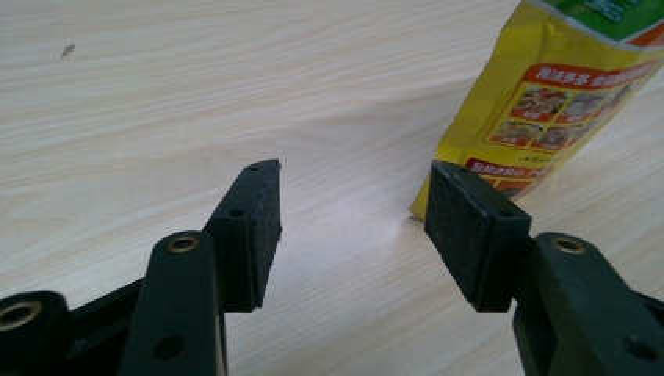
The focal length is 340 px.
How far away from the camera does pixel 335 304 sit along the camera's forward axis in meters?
0.15

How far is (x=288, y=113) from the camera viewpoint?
0.22 metres

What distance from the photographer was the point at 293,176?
0.19 metres

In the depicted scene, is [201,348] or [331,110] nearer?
[201,348]

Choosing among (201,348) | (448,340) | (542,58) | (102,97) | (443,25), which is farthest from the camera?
(443,25)

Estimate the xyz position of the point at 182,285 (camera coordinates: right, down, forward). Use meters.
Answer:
(-0.027, 0.017, 0.060)

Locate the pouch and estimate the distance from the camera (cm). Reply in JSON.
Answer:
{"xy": [550, 102], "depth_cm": 11.4}

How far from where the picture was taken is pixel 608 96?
0.12 meters

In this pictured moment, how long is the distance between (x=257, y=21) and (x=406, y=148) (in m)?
0.17

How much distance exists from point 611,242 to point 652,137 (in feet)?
0.41

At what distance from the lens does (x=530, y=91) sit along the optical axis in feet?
0.37

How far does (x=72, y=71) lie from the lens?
0.727 ft

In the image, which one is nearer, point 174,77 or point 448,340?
point 448,340

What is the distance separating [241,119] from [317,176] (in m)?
0.06

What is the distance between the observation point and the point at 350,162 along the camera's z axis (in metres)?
0.20

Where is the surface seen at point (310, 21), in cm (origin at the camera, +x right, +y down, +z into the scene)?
(-1.8, -14.6, 29.5)

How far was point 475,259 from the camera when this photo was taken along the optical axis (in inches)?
3.20

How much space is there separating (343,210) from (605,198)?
0.17 metres
